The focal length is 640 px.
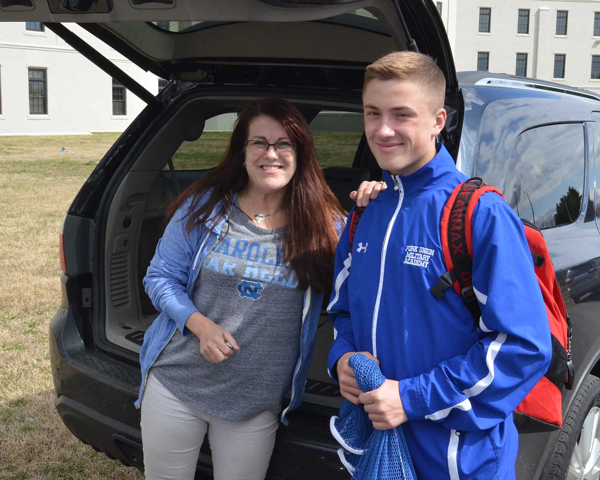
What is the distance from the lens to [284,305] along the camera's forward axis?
2.10 m

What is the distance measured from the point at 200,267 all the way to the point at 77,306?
0.98 metres

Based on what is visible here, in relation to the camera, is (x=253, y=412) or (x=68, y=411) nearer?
(x=253, y=412)

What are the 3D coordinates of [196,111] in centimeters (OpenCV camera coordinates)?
(-49, -61, 305)

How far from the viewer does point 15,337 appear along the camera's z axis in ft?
15.6

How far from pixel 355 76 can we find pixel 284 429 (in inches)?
58.3

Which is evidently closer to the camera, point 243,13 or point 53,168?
point 243,13

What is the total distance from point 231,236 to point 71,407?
3.69 ft

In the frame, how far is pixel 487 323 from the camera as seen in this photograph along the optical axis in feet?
4.77

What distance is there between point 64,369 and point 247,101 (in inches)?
55.7

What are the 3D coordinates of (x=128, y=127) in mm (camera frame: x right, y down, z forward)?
(-815, -535, 3029)

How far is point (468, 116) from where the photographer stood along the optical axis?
2170 millimetres

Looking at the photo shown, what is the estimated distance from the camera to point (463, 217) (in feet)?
4.97

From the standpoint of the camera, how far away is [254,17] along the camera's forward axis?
170 cm

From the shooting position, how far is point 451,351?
60.6 inches

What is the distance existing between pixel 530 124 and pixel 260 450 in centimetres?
156

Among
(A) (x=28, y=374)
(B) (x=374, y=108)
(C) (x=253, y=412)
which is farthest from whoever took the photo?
(A) (x=28, y=374)

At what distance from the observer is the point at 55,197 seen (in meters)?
11.2

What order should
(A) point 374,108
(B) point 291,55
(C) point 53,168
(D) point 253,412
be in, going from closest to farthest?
(A) point 374,108
(D) point 253,412
(B) point 291,55
(C) point 53,168

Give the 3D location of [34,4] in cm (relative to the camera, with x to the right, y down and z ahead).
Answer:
(-80, -71, 193)

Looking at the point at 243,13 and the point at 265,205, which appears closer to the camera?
the point at 243,13

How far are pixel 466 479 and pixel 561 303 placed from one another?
21.9 inches

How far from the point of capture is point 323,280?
6.91ft
